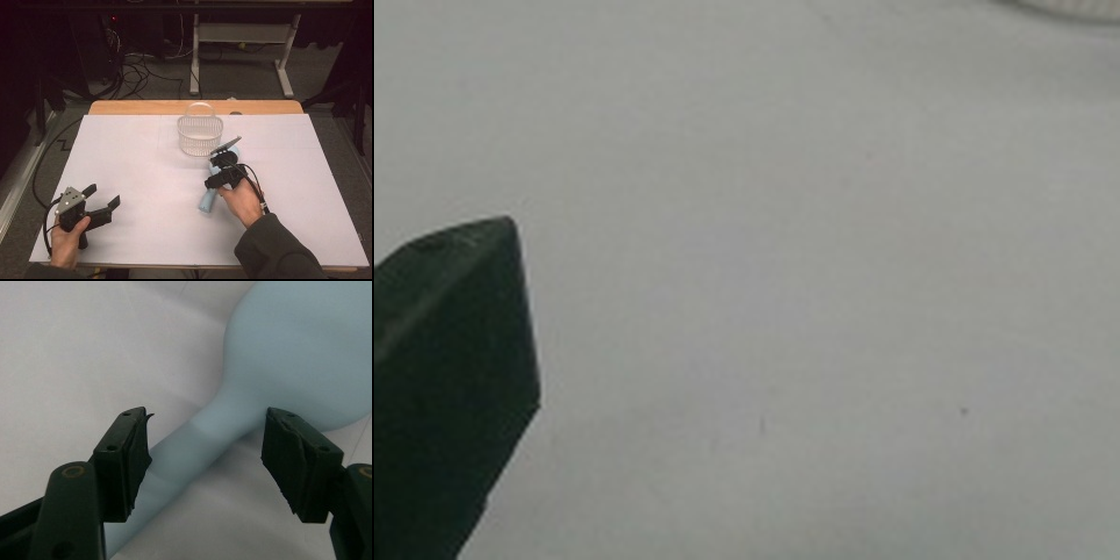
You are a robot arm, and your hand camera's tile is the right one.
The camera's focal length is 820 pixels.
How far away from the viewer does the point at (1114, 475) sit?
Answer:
0.156 metres.
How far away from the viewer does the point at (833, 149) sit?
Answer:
0.236 metres.
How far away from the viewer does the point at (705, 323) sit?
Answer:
0.179 metres.
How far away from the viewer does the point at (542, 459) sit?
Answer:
0.150 metres.
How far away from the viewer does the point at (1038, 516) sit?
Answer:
0.148 metres.
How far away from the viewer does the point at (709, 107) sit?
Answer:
0.247 metres.
